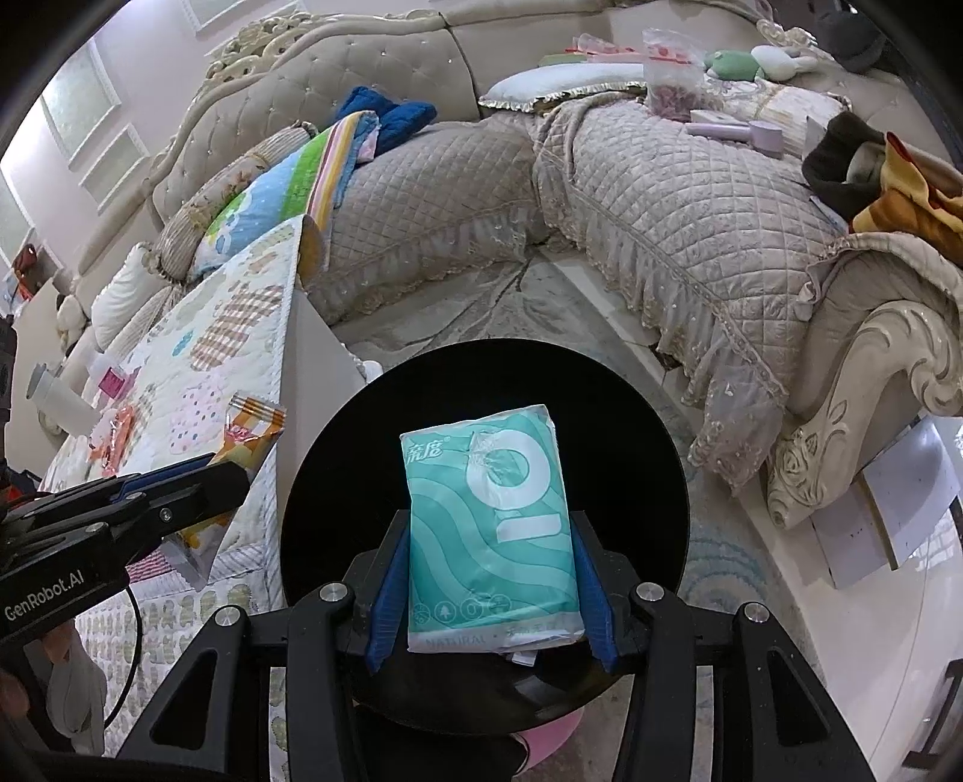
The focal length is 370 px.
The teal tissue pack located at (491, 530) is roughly 4.7 centimetres across.
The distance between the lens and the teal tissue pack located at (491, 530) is 10.0 centimetres.
